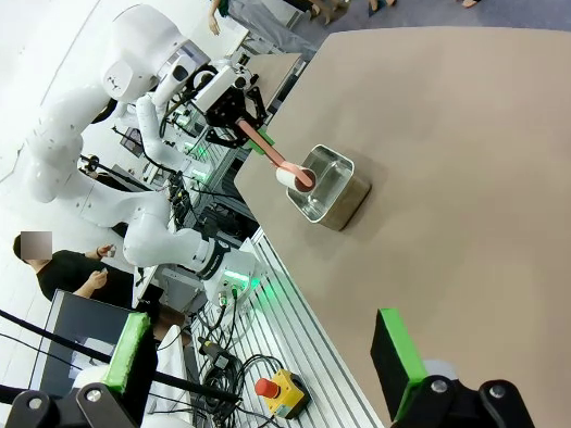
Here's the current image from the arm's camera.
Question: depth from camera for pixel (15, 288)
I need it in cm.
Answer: about 294.1 cm

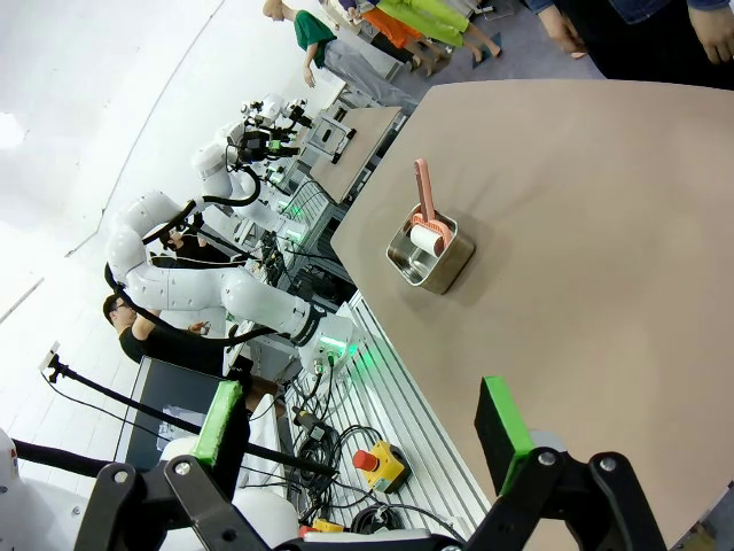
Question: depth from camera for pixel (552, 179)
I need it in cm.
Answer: about 58.2 cm

